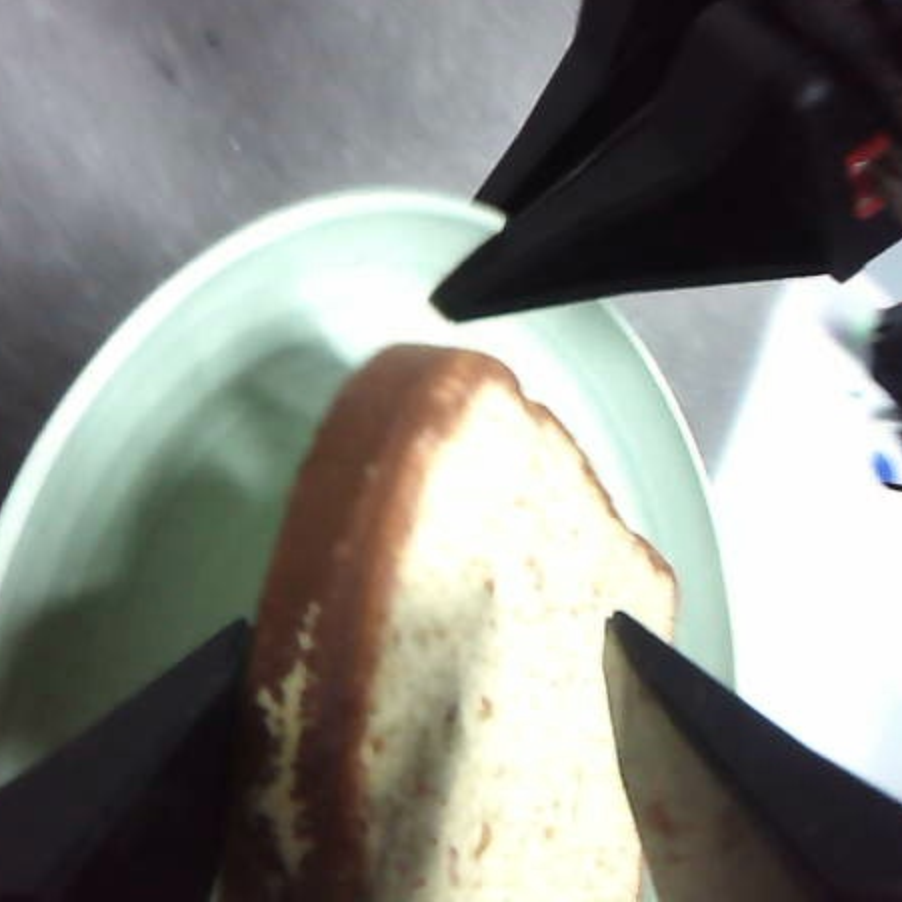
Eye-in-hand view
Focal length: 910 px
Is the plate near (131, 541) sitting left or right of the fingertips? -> left
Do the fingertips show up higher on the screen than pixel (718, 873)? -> Yes.
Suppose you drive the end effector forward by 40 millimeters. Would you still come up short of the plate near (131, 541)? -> No.
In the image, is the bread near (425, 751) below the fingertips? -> Yes.
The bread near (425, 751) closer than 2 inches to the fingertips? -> Yes.
